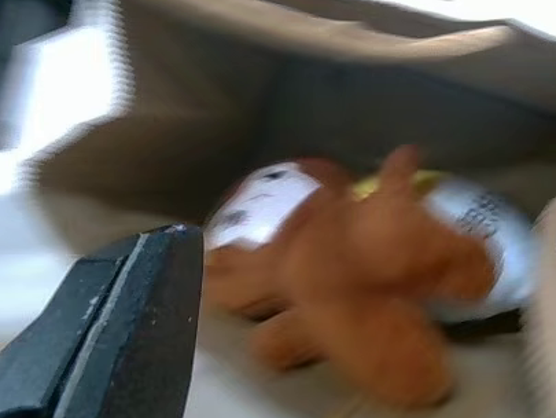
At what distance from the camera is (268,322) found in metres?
0.181

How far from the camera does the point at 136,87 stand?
0.611 ft

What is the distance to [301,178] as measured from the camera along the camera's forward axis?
0.637 ft

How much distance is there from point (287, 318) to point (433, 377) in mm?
49

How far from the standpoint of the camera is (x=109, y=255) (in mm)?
80

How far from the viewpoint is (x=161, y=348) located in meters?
0.074

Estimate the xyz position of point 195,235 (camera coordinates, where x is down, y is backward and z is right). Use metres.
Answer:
(0.004, -0.094, -0.014)

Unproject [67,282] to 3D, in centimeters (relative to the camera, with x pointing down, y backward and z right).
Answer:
(1.0, -7.5, -2.8)

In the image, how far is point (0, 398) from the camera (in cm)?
5.9

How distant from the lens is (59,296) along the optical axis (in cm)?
7.3

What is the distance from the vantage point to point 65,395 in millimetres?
59

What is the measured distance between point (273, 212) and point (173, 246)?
106 mm

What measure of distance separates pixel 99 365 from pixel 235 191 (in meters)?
0.157

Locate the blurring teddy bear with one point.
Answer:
(350, 263)
